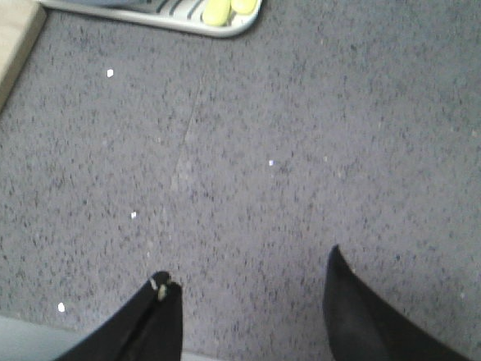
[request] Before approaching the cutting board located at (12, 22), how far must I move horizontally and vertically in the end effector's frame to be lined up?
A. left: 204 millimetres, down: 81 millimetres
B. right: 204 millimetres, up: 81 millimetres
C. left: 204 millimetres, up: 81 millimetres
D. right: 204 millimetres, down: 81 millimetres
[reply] C
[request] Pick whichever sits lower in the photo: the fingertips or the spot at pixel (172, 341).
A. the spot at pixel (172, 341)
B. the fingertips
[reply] A
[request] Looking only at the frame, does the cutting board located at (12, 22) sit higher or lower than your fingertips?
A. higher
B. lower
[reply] A
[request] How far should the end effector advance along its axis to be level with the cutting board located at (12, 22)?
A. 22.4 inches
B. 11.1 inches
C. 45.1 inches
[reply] B
